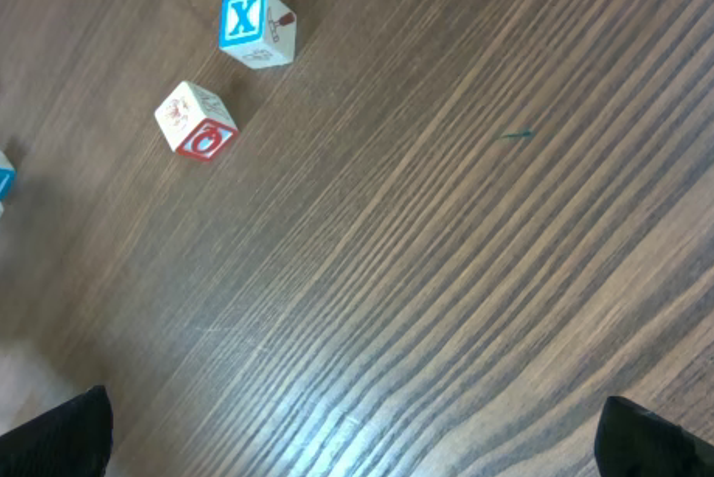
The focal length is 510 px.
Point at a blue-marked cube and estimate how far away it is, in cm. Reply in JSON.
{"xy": [256, 17], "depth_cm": 26.1}
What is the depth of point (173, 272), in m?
0.314
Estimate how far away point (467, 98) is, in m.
0.237
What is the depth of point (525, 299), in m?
0.217
